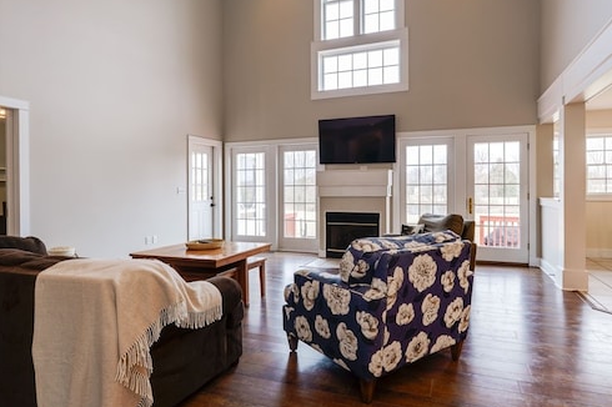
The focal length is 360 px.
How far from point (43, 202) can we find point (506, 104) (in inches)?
251

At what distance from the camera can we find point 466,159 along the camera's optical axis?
566 centimetres

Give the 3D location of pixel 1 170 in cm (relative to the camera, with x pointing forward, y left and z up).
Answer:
(546, 428, 48)

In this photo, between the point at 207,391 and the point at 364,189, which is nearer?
the point at 207,391

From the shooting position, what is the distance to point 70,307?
1.71 metres

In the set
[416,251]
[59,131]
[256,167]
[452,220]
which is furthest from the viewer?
[256,167]

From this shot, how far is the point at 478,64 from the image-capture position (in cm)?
546

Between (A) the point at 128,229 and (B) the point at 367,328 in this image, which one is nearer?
(B) the point at 367,328

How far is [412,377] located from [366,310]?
74 cm

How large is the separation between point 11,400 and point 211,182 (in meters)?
5.50

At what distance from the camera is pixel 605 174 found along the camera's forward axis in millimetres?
5910

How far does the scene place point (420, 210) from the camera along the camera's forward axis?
19.8 feet

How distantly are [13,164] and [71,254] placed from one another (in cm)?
156

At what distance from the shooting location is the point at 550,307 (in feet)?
11.7

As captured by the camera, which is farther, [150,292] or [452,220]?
[452,220]

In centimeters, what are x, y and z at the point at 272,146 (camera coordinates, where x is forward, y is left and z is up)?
(699, 61, 110)

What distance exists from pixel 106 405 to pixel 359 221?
502 cm

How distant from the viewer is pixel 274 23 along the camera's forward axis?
687cm

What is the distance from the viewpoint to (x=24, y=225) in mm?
4195

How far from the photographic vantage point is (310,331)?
2.47 meters

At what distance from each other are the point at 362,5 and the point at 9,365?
21.6 feet

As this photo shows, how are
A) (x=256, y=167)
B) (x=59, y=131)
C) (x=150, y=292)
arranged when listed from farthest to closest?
(x=256, y=167) → (x=59, y=131) → (x=150, y=292)

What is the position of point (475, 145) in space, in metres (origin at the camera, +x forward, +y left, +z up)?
(5.62, -2.74, 0.94)
